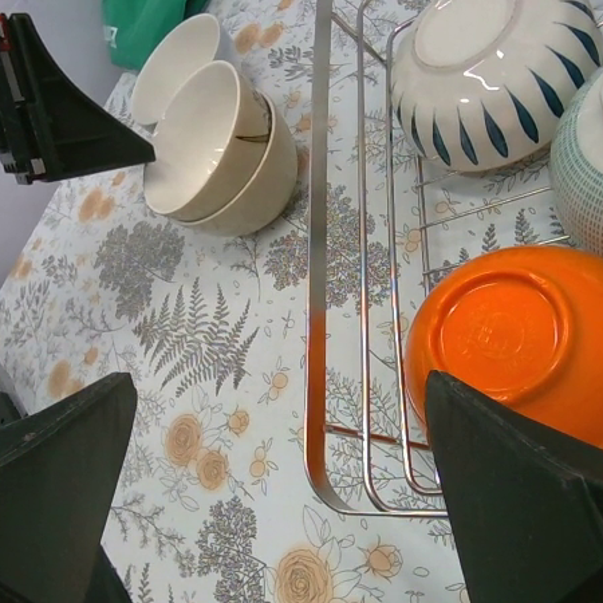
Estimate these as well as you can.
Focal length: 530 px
sideways move to the orange bowl at pixel column 552, row 330 (mm) ... right 99
sideways move to the white bowl at pixel column 492, row 63 (mm) ... right 101
fingertips to the orange bowl at pixel column 552, row 330 along approach axis (mm) ... 37
the white bowl at pixel column 492, row 63 distance to camera (mm) ... 250
